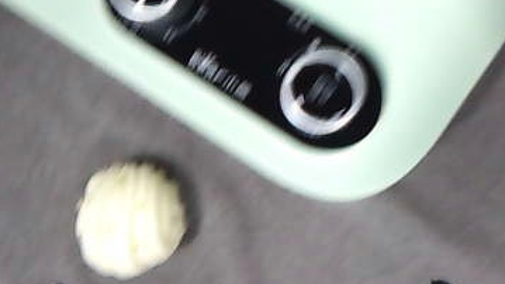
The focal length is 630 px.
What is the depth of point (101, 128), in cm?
33.6
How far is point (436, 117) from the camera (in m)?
0.264
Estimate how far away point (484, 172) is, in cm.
31.5
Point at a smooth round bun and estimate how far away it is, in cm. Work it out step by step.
Location: (130, 218)
Edges: (113, 164), (144, 271)
Size in pixels = √((144 − 113)² + (271 − 164)²) = 111 px
Physical size ≈ 5.5 cm
Depth = focal length × physical size ÷ size in pixels = 630 × 5.5 ÷ 111 = 31.2 cm
